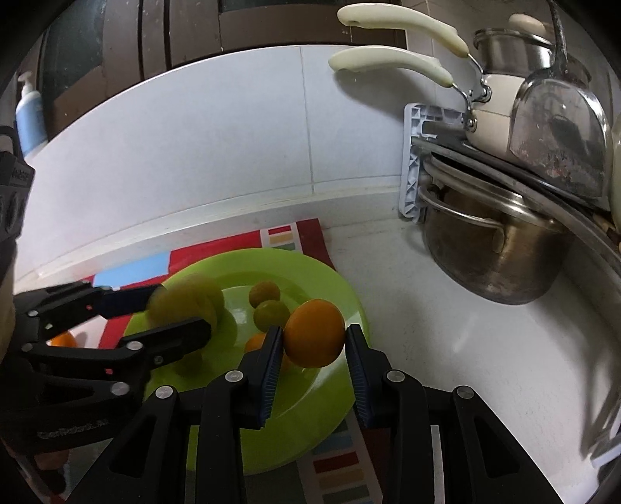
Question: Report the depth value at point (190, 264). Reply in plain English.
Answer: From where the picture was taken, point (190, 264) is about 10.3 in away.

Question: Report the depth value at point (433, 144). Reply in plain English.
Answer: From where the picture was taken, point (433, 144) is about 8.1 in away.

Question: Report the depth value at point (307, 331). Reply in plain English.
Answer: From where the picture was taken, point (307, 331) is about 4.4 in away.

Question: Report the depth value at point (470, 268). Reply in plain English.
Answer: From where the picture was taken, point (470, 268) is about 7.8 in away.

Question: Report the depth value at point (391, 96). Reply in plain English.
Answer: From where the picture was taken, point (391, 96) is about 9.4 in away.

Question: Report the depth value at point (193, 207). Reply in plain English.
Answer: From where the picture was taken, point (193, 207) is about 11.0 in away.

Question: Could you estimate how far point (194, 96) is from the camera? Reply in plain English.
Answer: The picture puts point (194, 96) at a depth of 7.6 in.

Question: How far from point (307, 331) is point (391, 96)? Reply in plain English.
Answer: Going straight from point (391, 96) to point (307, 331) covers 11.7 in.

